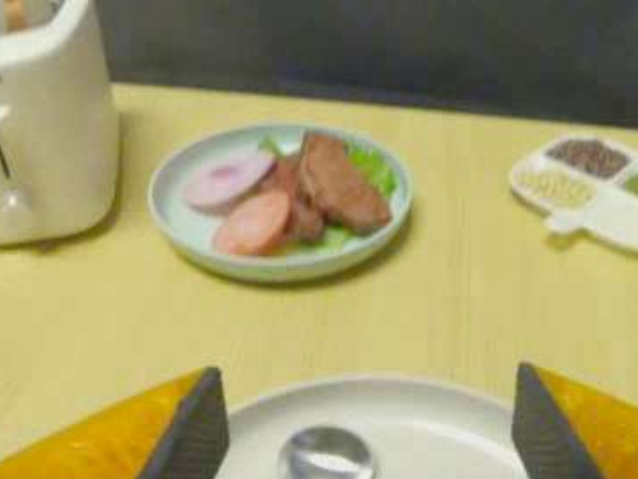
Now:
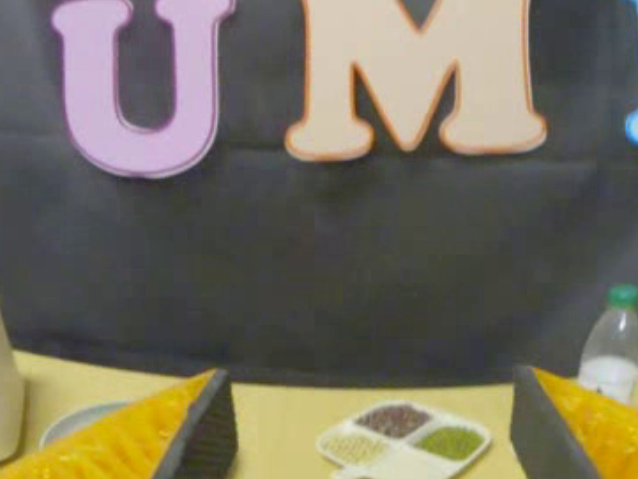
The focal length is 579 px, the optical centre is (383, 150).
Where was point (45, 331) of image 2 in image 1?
[144, 57]
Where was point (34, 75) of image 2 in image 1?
out of view
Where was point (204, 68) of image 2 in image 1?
out of view
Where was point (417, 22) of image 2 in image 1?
out of view
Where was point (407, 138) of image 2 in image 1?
out of view
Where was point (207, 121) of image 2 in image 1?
out of view
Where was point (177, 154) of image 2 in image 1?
out of view
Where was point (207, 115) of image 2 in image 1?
out of view
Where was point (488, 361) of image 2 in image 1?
out of view
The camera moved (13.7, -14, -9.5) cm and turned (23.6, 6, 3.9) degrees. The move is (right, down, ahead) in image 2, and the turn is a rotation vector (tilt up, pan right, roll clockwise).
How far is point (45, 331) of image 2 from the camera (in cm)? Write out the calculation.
Match in image 1: (144, 57)
Lens distortion: too large to triangulate
Depth ≈ 78.5 cm
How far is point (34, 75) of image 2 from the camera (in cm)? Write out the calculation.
Match in image 1: out of view, so can't triangulate
Depth ≈ 75.7 cm
